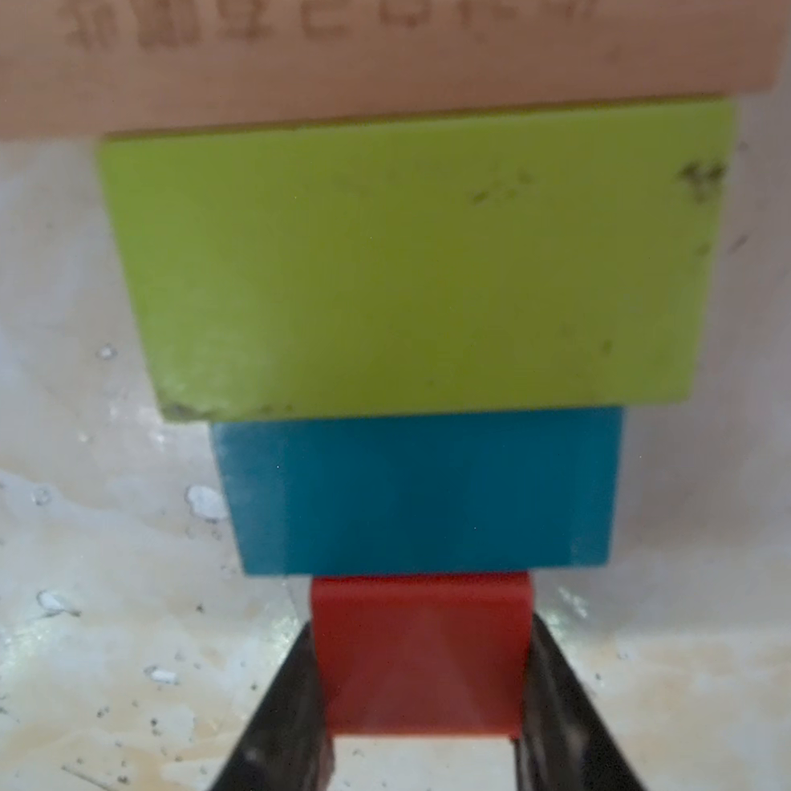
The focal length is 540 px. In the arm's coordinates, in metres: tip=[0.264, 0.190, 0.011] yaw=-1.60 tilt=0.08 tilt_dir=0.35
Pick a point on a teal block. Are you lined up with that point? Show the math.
Teal block: pixel (418, 492)
Spot straight below the gripper: (424, 650)
Gap right in the picture ≈ 0.000 m
Gap up in the picture ≈ 0.041 m
Picture right, in the arm's axes = (cos(yaw), sin(yaw)) = (cos(-1.60), sin(-1.60)) = (-0.029, -1.000)
Picture up, in the arm's axes = (-sin(yaw), cos(yaw)) = (1.000, -0.029)
Move = gap right · picture right + gap up · picture up = 0.000 · (-0.029, -1.000) + 0.041 · (1.000, -0.029) = (0.041, -0.001) m
New position = tip + move = (0.264, 0.190) + (0.041, -0.001) = (0.305, 0.189) m
Distance to move = √(0.041² + (-0.001)²) = 0.041 m
Lined up (within 0.02 m)? 0.041 ≥ 0.02, so no
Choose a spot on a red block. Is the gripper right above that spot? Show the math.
Red block: pixel (421, 667)
Spot straight below the gripper: (424, 650)
Gap right in the picture ≈ 0.001 m
Gap up in the picture ≈ 0.013 m (measured in the arm's xy plane; from this camera angle, the point appears below the landing spot)
Picture right, in the arm's axes = (cos(yaw), sin(yaw)) = (cos(-1.60), sin(-1.60)) = (-0.029, -1.000)
Picture up, in the arm's axes = (-sin(yaw), cos(yaw)) = (1.000, -0.029)
Move = gap right · picture right + gap up · picture up = 0.001 · (-0.029, -1.000) + 0.013 · (1.000, -0.029) = (0.013, -0.001) m
New position = tip + move = (0.264, 0.190) + (0.013, -0.001) = (0.277, 0.189) m
Distance to move = √(0.013² + (-0.001)²) = 0.013 m
Lined up (within 0.02 m)? 0.013 < 0.02, so yes
